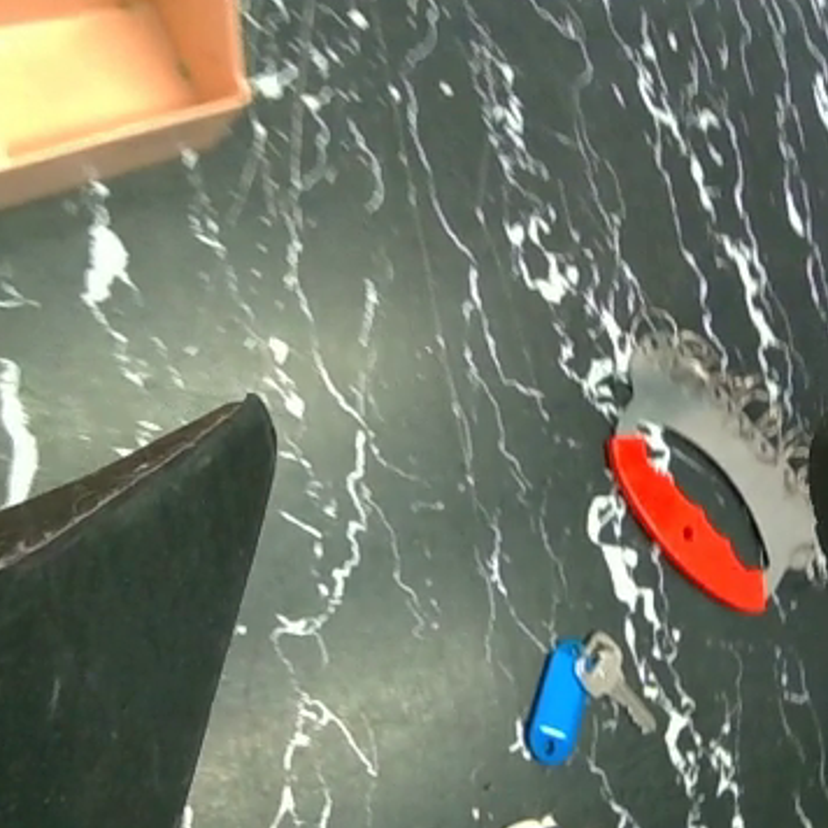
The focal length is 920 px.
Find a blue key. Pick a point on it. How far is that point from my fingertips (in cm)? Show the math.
Where the fingertips would meet: pixel (534, 422), depth ≈ 14.9 cm
Blue key: pixel (554, 719), depth ≈ 37.3 cm
Forward = object depth - fingertip depth = 37.3 - 14.9 = 22.4 cm
Right of the fingertips ≈ 0.5 cm
Down from the fingertips ≈ 15.1 cm
Total distance = sqrt(forward^2 + right^2 + down^2) = sqrt(22.4^2 + 0.5^2 + 15.1^2) = 27.0 cm
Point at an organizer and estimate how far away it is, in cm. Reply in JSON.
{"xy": [33, 38], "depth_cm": 32.3}
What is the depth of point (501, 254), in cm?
41.4
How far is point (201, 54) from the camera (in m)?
0.333
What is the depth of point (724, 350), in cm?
47.7
